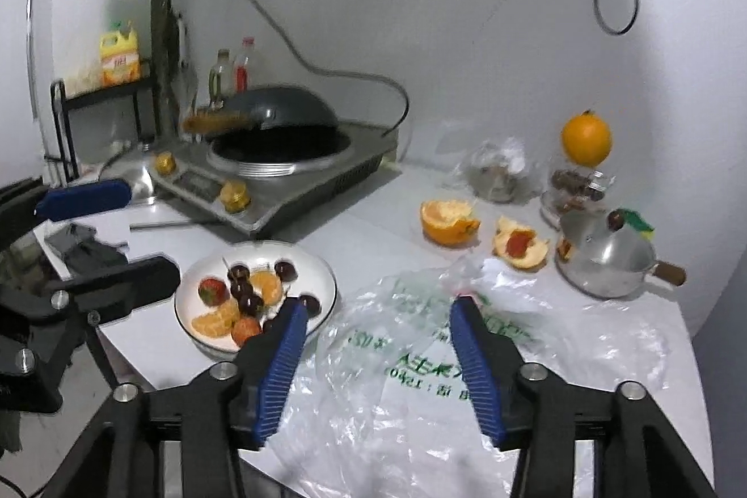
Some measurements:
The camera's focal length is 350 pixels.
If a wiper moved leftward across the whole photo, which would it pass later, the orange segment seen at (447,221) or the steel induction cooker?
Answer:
the steel induction cooker
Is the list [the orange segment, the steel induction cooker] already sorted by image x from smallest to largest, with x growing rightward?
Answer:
no
